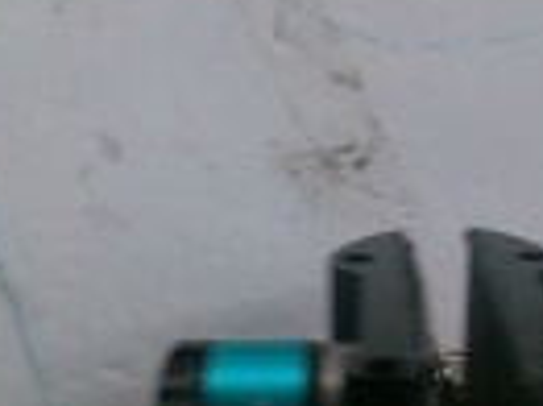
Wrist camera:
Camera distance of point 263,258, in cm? About 12.5 cm.
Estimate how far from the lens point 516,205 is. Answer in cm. About 13.9 cm.
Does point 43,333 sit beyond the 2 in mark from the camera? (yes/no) Yes.
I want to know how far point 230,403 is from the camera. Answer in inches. About 3.2 in.
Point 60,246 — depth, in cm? About 12.0 cm.
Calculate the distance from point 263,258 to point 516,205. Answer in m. About 0.043 m.
